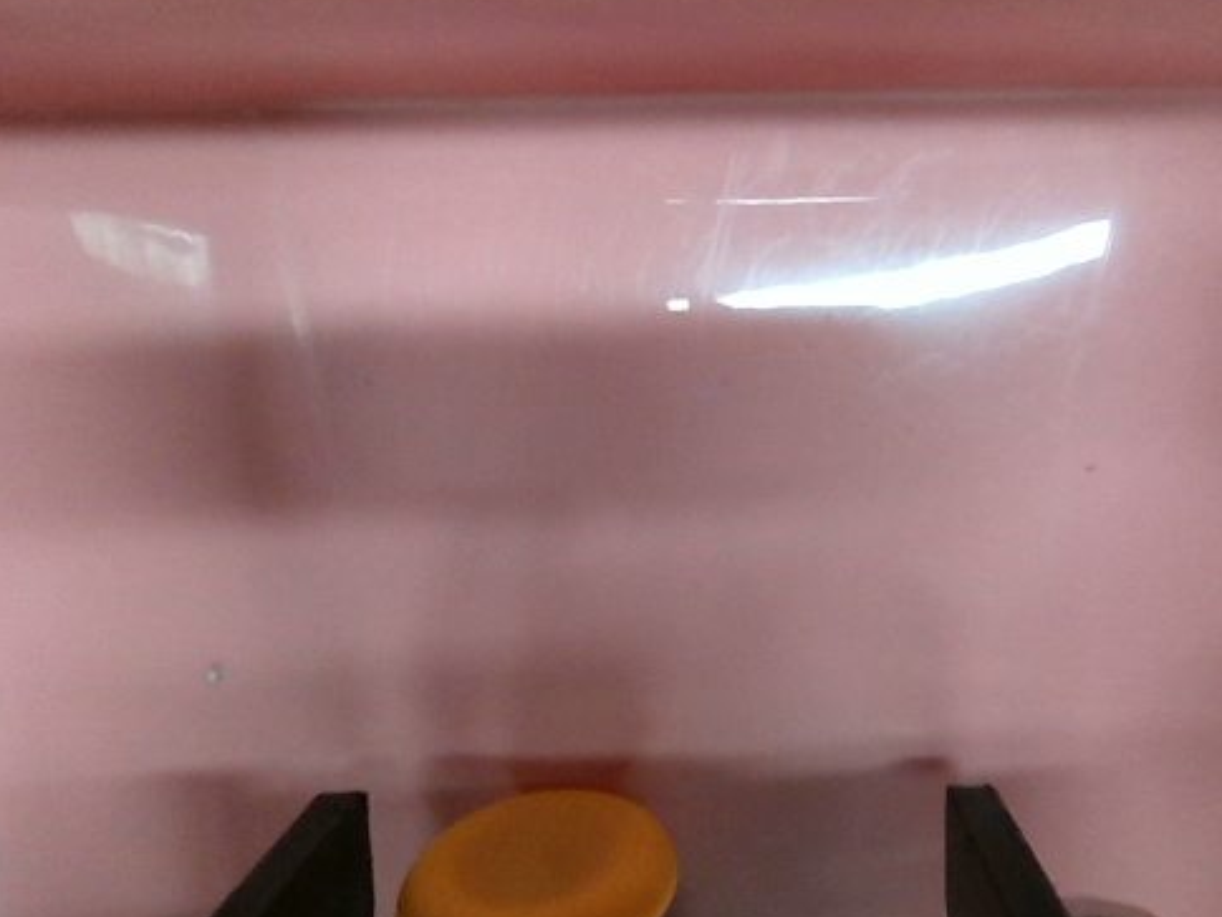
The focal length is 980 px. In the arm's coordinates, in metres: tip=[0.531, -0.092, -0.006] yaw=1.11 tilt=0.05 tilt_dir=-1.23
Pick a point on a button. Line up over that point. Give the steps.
Button: at (536, 882)
Where the gripper would land: (659, 806)
Offset right in the image ≈ -0.015 m
Offset up in the image ≈ 0.003 m
Image right, in the arm's axes = (cos(yaw), sin(yaw)) = (cos(1.11), sin(1.11)) = (0.445, 0.896)
Image up, in the arm's axes = (-sin(yaw), cos(yaw)) = (-0.896, 0.445)
Move = offset right * image right + offset up * image up = -0.015 * (0.445, 0.896) + 0.003 * (-0.896, 0.445) = (-0.009, -0.012) m
Target = tip + move = (0.531, -0.092) + (-0.009, -0.012) = (0.522, -0.104) m
Distance to move = sqrt((-0.009)^2 + (-0.012)^2) = 0.015 m
Already lined up (within 0.02 m)? 0.015 < 0.02, so yes
